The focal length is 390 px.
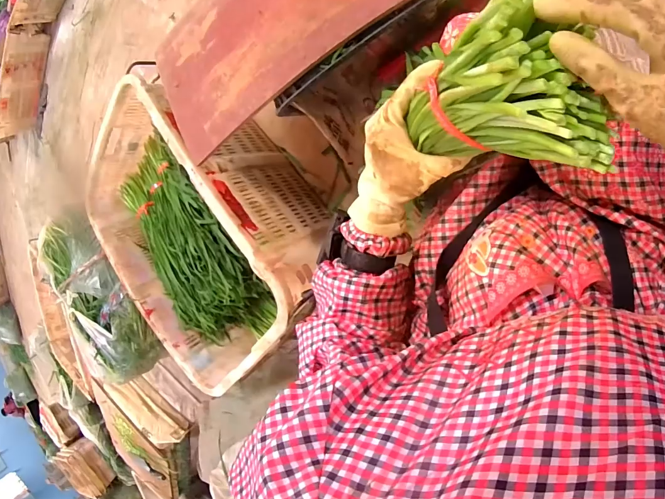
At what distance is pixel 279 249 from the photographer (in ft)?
2.400

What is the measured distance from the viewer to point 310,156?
956 mm

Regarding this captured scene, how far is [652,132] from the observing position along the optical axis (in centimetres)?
14.1

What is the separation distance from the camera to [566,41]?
6.13 inches

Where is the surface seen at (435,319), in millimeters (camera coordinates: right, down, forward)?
(106, 74, 393)

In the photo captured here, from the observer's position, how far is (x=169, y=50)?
0.653 m

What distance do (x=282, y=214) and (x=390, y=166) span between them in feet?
1.626

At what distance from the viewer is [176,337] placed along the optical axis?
961 mm

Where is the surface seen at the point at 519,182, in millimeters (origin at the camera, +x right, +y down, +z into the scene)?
(212, -76, 403)

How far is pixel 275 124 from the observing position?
100.6 cm

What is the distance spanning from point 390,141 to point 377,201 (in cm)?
6.5

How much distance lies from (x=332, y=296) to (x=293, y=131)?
0.675 m

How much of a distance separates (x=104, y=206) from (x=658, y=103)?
1205mm

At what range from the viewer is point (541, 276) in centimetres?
27.3

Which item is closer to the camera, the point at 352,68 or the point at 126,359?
the point at 352,68

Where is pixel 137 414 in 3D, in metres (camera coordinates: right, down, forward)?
(-0.803, 0.636, 1.300)

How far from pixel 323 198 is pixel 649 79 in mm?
874

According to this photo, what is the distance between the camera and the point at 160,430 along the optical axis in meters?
1.298

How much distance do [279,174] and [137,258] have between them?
1.600 feet
